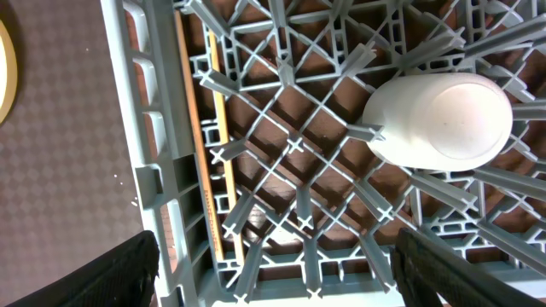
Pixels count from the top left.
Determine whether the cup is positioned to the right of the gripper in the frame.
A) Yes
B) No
A
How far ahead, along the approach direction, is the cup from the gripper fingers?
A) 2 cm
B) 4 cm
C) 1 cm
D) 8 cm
D
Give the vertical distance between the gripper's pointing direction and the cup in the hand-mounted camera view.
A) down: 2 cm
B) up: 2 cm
B
